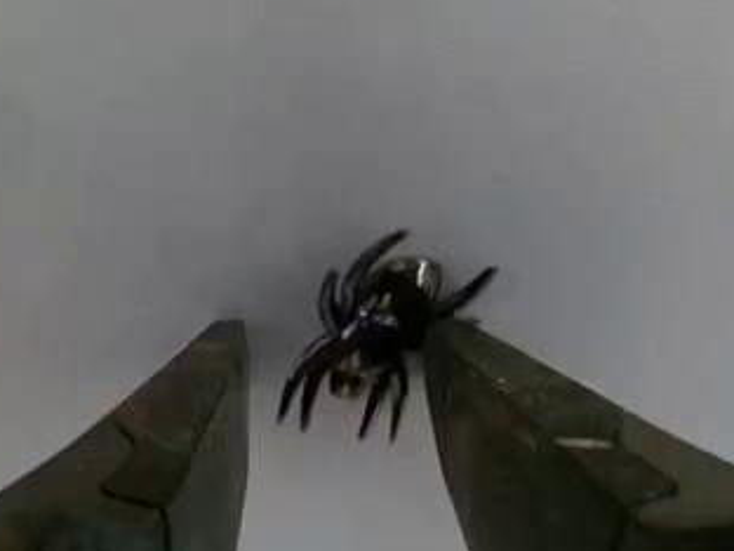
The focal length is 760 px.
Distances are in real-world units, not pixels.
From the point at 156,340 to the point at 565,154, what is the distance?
61mm

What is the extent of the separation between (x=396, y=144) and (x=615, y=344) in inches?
1.77

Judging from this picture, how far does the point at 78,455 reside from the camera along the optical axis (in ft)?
0.21

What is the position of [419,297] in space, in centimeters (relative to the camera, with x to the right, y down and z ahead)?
(0.7, 0.3, 10.7)

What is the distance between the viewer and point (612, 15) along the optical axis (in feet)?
0.32

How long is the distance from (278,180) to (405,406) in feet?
0.13

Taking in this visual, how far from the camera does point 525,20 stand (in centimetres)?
9.7

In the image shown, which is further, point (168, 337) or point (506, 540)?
point (168, 337)

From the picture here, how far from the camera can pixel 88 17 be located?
87 millimetres

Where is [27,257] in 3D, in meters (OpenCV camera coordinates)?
(-0.046, -0.002, 0.097)

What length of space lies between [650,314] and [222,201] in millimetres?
64

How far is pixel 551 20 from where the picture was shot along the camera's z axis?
9.7 cm

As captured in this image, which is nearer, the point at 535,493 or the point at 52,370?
the point at 535,493

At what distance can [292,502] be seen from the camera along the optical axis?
0.12 metres

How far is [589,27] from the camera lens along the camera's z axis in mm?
99

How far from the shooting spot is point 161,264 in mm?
100

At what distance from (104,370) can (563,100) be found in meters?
0.07

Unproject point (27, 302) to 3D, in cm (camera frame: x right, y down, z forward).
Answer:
(-4.6, 0.4, 9.9)

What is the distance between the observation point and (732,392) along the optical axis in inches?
4.86

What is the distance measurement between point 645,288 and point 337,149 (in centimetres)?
4.9

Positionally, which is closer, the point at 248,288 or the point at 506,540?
the point at 506,540
